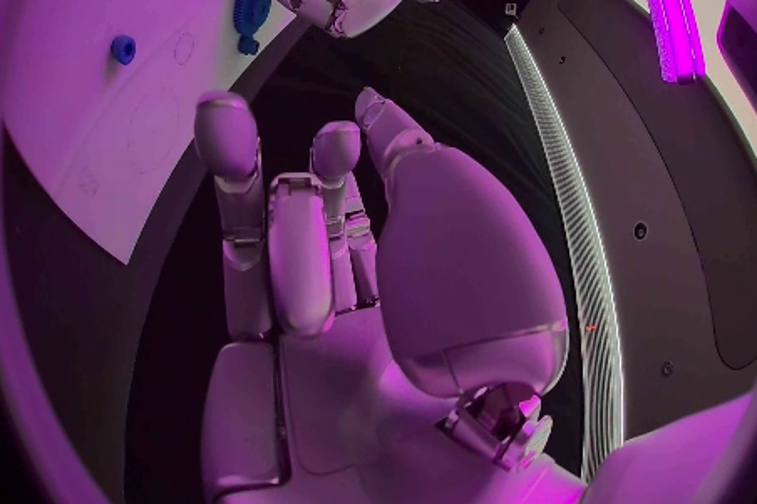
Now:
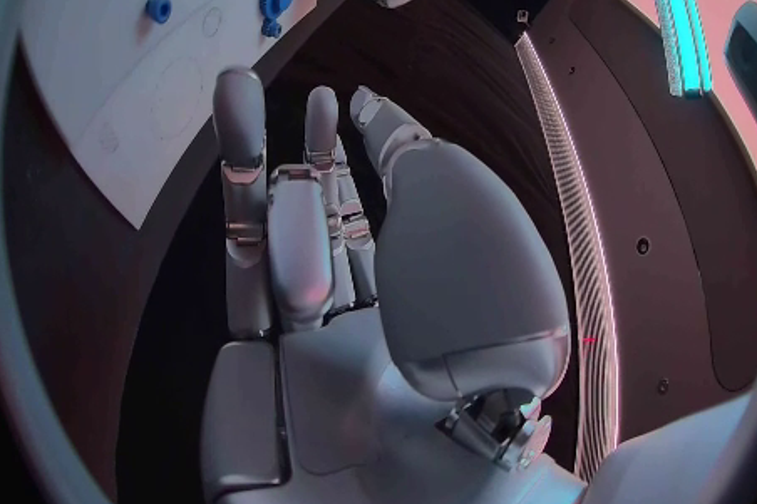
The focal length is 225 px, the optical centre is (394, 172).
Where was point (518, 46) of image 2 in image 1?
[507, 39]
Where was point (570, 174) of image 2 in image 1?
[564, 165]
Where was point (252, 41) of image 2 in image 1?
[228, 60]
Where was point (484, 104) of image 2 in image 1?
[476, 100]
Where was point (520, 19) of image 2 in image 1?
[508, 12]
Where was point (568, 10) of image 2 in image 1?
[557, 0]
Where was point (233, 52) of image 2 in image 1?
[210, 75]
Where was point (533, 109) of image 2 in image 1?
[525, 101]
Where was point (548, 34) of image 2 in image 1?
[537, 25]
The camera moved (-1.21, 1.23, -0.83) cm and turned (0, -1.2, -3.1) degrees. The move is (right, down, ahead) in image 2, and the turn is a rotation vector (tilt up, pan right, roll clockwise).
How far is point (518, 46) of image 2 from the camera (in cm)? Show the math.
Match in image 1: (507, 39)
Lens distortion: too large to triangulate
Estimated depth ≈ 279.6 cm
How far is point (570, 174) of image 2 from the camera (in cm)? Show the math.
Match in image 1: (564, 165)
Lens distortion: too large to triangulate
Estimated depth ≈ 163.1 cm
